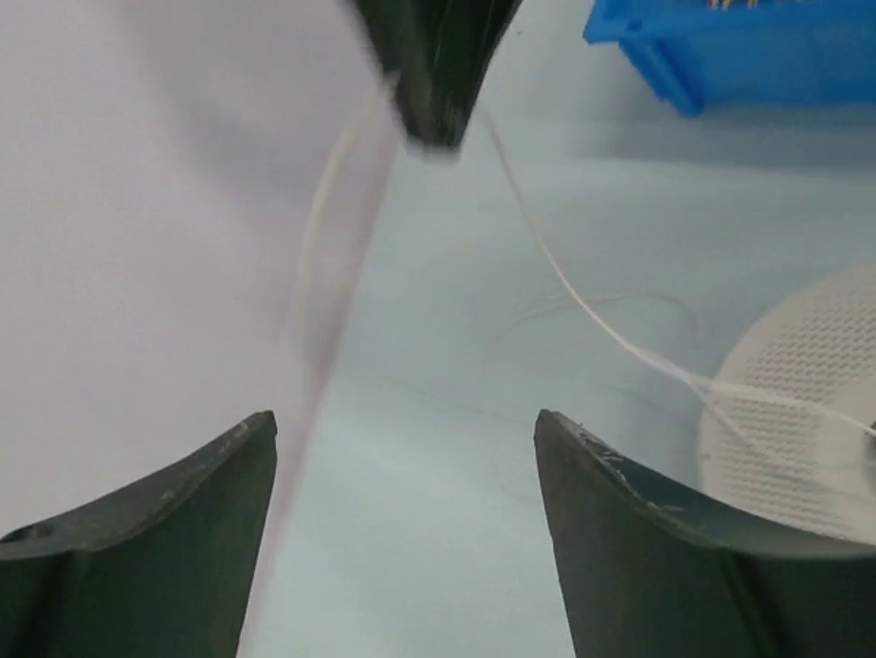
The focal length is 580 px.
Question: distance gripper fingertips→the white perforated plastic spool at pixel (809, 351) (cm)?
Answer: 25.4 cm

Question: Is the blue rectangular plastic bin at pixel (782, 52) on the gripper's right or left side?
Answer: Right

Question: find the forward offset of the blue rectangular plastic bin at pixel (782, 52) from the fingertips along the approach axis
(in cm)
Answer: 26.2 cm

